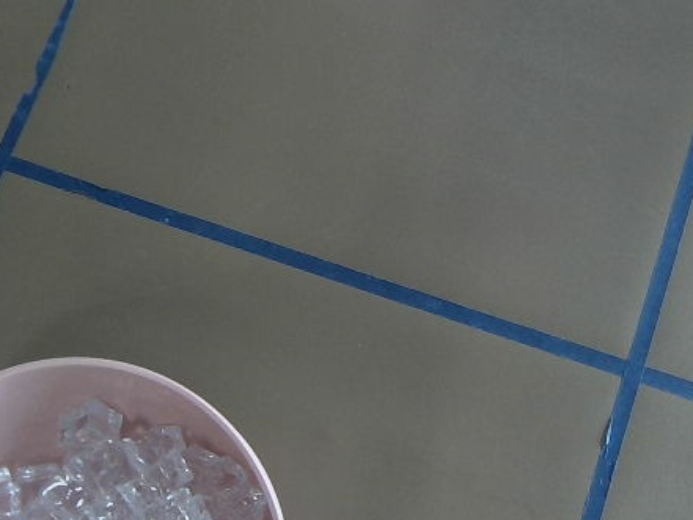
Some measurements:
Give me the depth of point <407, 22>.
18.0 inches.
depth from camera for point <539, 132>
Depth: 17.1 inches.
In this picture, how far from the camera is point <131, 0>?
18.9 inches, roughly.
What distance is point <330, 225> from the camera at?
Estimated at 17.3 inches.
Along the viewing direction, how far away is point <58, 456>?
The camera is 15.5 inches from point <58, 456>.
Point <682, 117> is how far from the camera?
The camera is 16.8 inches from point <682, 117>.
